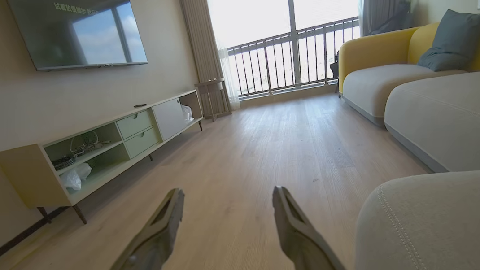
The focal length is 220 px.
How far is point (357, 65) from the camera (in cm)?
235.4
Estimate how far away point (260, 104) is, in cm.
362.2
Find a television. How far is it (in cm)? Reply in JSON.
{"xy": [80, 31], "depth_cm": 160.0}
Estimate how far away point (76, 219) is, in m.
1.367
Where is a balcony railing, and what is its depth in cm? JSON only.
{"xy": [271, 67], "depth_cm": 357.1}
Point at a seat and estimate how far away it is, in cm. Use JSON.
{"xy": [371, 82], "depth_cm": 161.4}
